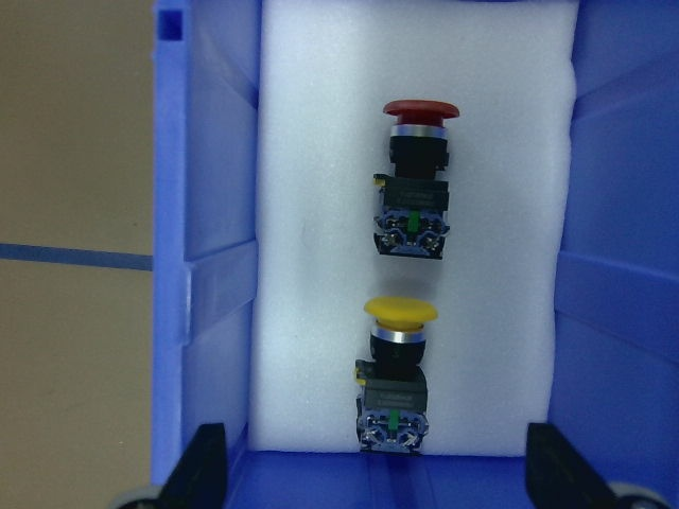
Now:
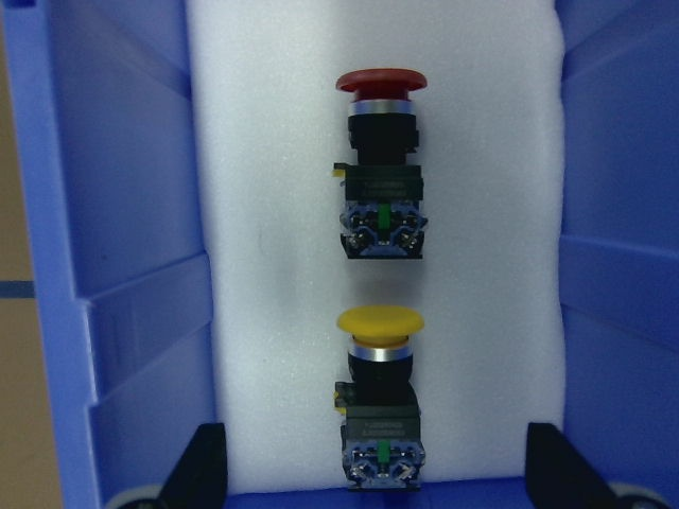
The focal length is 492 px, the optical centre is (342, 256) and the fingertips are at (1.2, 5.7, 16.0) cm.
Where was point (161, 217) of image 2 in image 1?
[232, 206]
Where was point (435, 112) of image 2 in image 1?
[462, 138]
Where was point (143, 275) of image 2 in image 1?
[220, 251]
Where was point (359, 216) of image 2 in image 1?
[392, 220]
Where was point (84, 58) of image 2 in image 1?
[203, 79]
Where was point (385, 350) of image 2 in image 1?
[403, 333]
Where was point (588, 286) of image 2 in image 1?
[578, 295]
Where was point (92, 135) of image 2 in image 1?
[202, 137]
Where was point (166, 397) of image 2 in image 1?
[222, 354]
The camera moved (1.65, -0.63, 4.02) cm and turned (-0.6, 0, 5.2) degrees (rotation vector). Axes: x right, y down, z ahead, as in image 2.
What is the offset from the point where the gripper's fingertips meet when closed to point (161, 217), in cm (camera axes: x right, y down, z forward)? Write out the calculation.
Same point in image 1: (232, 206)
Lens distortion: small
Corrected for the turn = (232, 206) rotated by (0.6, 0, -5.2) degrees = (228, 211)
Disparity in x = 228 - 161 = 67 px
Pixels from centre = 228 - 342 = -114 px
Depth = (focal length * move right - pixels from centre * move ahead) / disparity = (492 * 1.65 - (-114) * 4.02) / 67 = (811.8 - (-458.28)) / 67 = 1270.08 / 67 = 19.0 cm
Right of the camera = (x - centre x) * depth / focal length = (161 - 342) * 19.0 / 492 = -7.0 cm
Down from the camera = (y - centre y) * depth / focal length = (217 - 256) * 19.0 / 492 = -1.5 cm
Offset = (right, down, depth) - fingertips = (-7.0, -1.5, 19.0) - (1.2, 5.7, 16.0) = (-8.2, -7.2, 3.0) cm
Between the fingers? no
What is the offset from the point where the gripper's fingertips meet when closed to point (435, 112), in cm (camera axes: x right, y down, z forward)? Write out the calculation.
Same point in image 1: (462, 138)
Lens distortion: small
Corrected for the turn = (462, 138) rotated by (0.6, 0, -5.2) degrees = (451, 122)
Disparity in x = 451 - 435 = 16 px
Pixels from centre = 451 - 342 = 109 px
Depth = (focal length * move right - pixels from centre * move ahead) / disparity = (492 * 1.65 - 109 * 4.02) / 16 = (811.8 - 438.18) / 16 = 373.62 / 16 = 23.4 cm
Right of the camera = (x - centre x) * depth / focal length = (435 - 342) * 23.4 / 492 = 4.4 cm
Down from the camera = (y - centre y) * depth / focal length = (112 - 256) * 23.4 / 492 = -6.8 cm
Offset = (right, down, depth) - fingertips = (4.4, -6.8, 23.4) - (1.2, 5.7, 16.0) = (3.2, -12.5, 7.4) cm
Between the fingers? no
